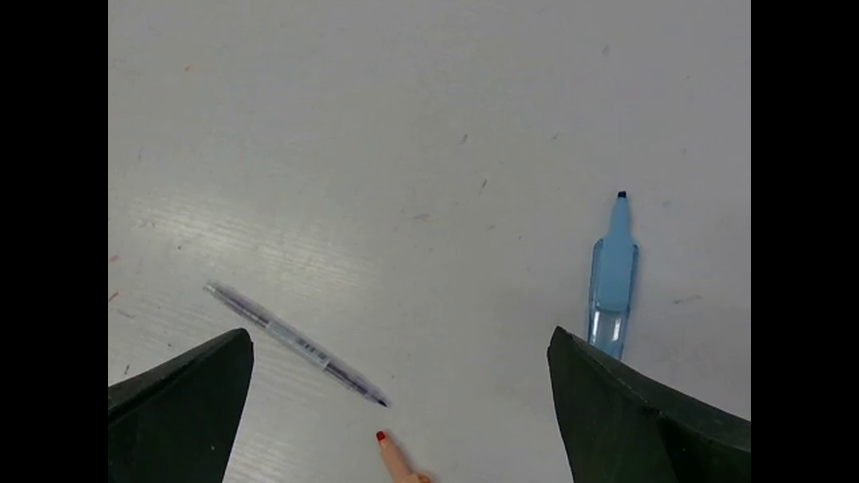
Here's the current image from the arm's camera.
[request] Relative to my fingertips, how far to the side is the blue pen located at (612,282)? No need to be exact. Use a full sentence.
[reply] Seen from the wrist camera, the blue pen located at (612,282) is offset from the fingertips by 0.13 meters right.
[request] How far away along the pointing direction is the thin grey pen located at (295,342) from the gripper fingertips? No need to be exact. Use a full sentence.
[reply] The gripper's remaining advance to be level with the thin grey pen located at (295,342) is 0.10 meters.
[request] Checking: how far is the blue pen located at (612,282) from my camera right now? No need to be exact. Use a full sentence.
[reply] Looking through the camera, the blue pen located at (612,282) is about 0.33 meters away.
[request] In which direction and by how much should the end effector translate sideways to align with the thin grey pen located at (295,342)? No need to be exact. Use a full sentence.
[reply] The side-to-side move that centers the gripper on the thin grey pen located at (295,342) is 0.07 meters left.
